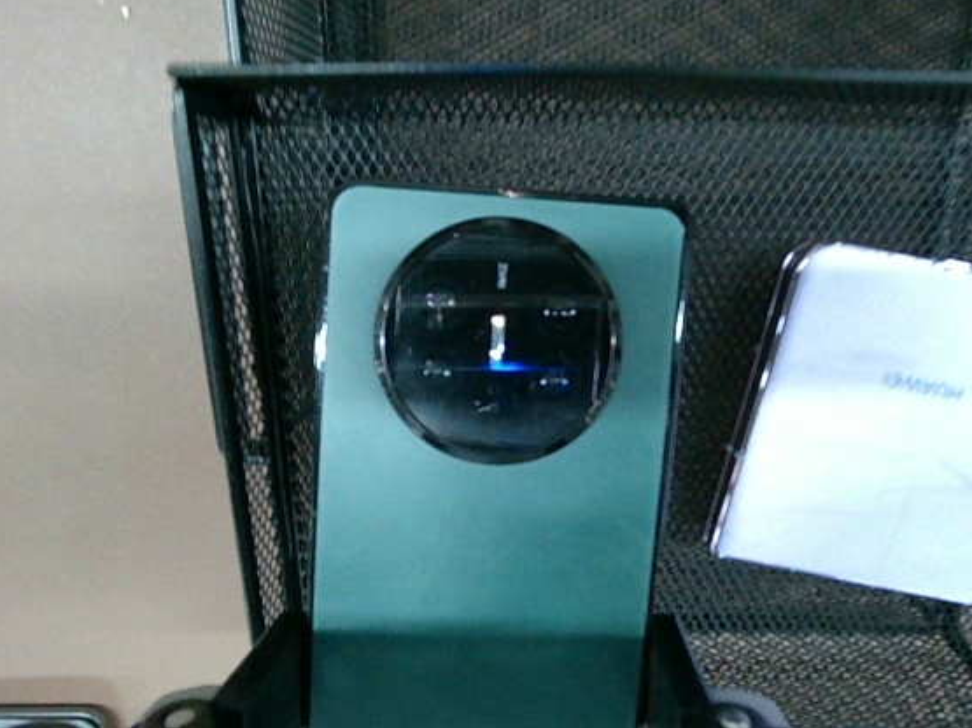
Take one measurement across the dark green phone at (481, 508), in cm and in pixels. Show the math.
Actual span ≈ 6.8 cm
Opposite edges: (317, 497), (656, 520)
Span in the image = √((656 − 317)² + (520 − 497)²) = 340 px
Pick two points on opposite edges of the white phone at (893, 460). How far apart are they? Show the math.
Actual span ≈ 8.5 cm
Opposite edges: (864, 585), (941, 262)
Span in the image = √((941 − 864)² + (585 − 262)²) = 332 px
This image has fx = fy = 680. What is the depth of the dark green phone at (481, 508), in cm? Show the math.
Distance = focal length × actual span ÷ span in the image = 680 × 6.8 ÷ 340 = 13.6 cm
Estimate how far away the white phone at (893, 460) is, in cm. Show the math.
Distance = focal length × actual span ÷ span in the image = 680 × 8.5 ÷ 332 = 17.4 cm
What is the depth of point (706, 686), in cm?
12.1
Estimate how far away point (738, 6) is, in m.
0.264
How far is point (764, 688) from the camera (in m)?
0.244
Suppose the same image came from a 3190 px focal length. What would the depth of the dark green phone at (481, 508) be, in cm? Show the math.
Distance = focal length × actual span ÷ span in the image = 3190 × 6.8 ÷ 340 = 63.8 cm
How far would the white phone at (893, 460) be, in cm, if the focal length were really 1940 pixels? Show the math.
Distance = focal length × actual span ÷ span in the image = 1940 × 8.5 ÷ 332 = 49.7 cm
